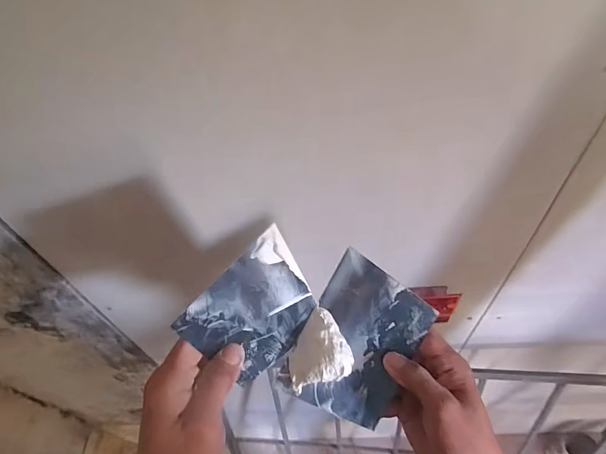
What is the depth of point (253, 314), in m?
0.299
